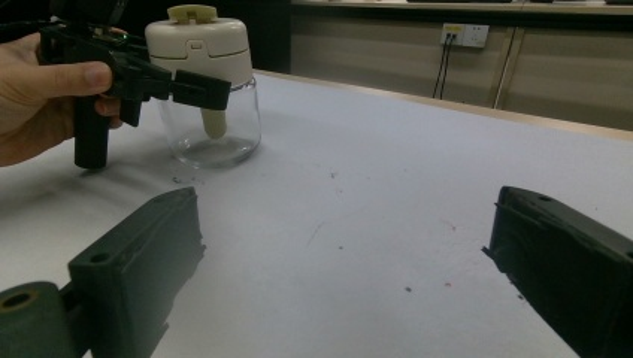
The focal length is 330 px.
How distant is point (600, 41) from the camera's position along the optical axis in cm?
113.0

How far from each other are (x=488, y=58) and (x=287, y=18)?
0.881 m

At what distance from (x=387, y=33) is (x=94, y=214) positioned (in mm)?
1482

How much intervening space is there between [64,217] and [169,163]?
9.1 cm

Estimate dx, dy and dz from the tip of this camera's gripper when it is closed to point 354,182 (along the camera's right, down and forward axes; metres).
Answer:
(0.022, -0.003, 0.151)

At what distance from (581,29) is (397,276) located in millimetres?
1442

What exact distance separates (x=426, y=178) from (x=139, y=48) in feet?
0.862

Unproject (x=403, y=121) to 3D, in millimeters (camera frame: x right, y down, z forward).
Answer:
(102, -66, 377)

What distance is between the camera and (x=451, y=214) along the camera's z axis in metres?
0.226

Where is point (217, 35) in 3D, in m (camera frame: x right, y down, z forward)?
(-0.072, -0.104, 0.235)

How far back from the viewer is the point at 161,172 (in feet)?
0.925

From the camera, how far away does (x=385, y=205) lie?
23.6cm

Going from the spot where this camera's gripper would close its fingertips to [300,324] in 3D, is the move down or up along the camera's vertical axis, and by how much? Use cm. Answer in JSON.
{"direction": "down", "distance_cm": 6.3}

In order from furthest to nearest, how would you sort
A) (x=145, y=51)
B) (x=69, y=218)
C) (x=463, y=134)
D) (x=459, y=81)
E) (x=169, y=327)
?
1. (x=459, y=81)
2. (x=463, y=134)
3. (x=145, y=51)
4. (x=69, y=218)
5. (x=169, y=327)

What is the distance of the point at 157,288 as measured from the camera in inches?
2.69

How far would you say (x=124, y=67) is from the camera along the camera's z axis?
0.658ft

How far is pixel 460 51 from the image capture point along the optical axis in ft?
4.435

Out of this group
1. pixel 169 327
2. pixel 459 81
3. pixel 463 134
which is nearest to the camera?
pixel 169 327

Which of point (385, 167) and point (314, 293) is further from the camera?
point (385, 167)

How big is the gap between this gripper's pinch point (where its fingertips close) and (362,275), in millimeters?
84

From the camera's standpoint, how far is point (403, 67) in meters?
1.490

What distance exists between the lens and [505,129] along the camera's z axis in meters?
0.351

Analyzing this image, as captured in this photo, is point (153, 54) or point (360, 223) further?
point (153, 54)

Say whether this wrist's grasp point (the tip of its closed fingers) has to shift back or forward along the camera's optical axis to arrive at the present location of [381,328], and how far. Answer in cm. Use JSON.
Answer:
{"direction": "forward", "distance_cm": 4.0}

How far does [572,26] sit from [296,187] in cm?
140.0

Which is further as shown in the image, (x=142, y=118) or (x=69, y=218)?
(x=142, y=118)

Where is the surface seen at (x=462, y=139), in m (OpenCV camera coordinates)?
(0.149, -0.040, 0.331)
